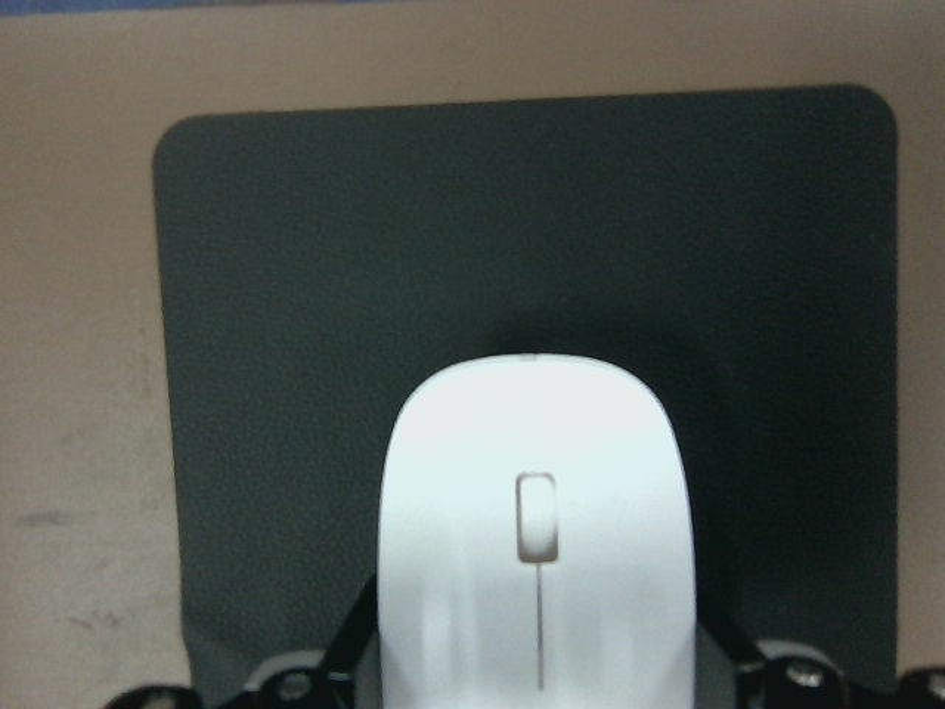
How far above or below the gripper's pointing line does the mouse sit in the in-hand camera, in centimetres? A rough figure will do. Say it as you would aloud.
Answer:
Up two centimetres
